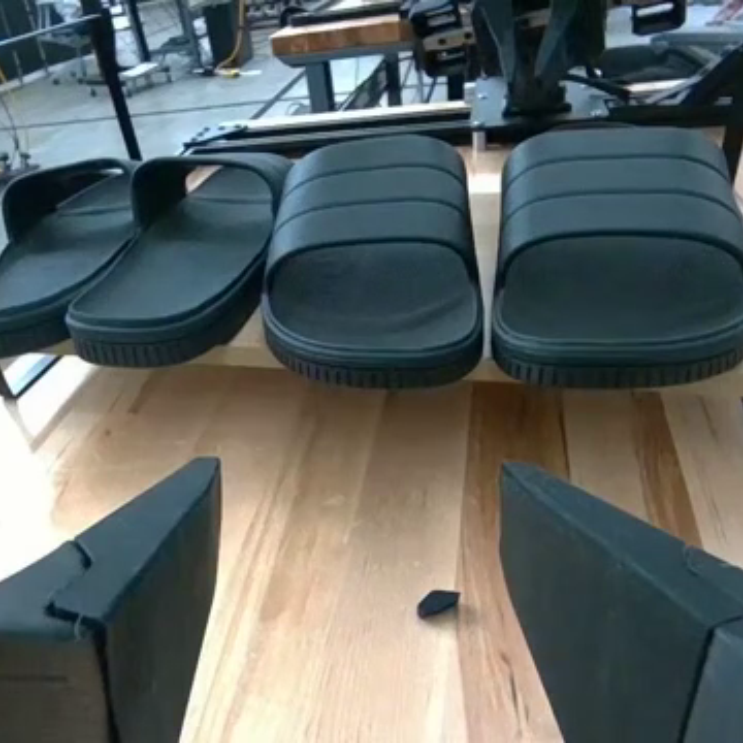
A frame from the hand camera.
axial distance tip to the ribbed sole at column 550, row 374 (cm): 13
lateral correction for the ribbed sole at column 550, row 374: right
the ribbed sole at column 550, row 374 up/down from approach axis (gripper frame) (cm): down 3
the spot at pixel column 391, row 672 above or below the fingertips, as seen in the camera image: below
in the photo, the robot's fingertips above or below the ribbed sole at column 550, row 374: below
